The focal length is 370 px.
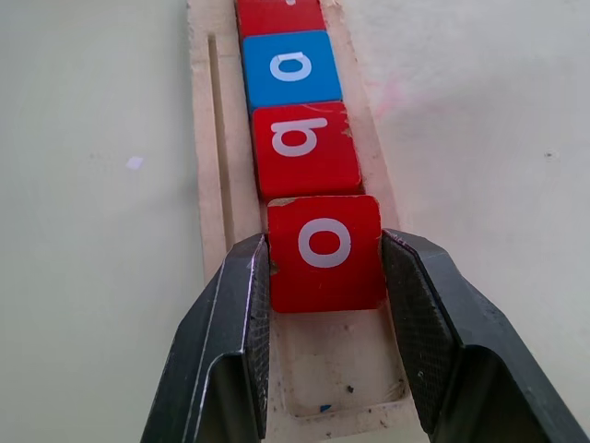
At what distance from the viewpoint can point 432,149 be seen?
125mm

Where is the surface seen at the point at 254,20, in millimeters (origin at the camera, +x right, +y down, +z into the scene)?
(-13, -75, 136)

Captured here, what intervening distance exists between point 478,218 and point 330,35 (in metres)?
0.085

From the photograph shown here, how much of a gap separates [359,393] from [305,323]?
2.3 cm

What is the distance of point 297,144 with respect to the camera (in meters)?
0.117

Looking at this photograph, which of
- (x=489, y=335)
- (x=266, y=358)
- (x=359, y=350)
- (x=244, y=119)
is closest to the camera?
(x=489, y=335)

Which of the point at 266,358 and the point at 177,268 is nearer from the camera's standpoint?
the point at 266,358

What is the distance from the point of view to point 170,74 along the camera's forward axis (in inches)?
5.44

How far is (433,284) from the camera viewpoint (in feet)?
0.222

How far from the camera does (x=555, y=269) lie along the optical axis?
11.0 centimetres

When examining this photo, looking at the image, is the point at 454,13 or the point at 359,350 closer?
the point at 359,350

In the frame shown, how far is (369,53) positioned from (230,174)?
7.4 centimetres

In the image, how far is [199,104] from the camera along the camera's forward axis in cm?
12.9

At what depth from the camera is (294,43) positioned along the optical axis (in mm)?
131

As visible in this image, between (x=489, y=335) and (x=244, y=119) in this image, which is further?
(x=244, y=119)

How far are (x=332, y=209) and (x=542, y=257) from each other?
2.74 inches

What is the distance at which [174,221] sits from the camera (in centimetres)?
11.8

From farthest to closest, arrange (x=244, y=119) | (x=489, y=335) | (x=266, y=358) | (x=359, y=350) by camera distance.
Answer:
(x=244, y=119)
(x=359, y=350)
(x=266, y=358)
(x=489, y=335)

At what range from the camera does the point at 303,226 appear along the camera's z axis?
3.81 inches

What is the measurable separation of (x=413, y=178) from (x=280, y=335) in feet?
0.218

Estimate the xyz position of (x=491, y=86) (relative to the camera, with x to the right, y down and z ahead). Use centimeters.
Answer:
(7.5, -5.0, 13.4)

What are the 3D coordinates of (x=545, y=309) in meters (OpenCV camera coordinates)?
(0.075, 0.026, 0.106)

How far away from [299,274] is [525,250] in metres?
0.073
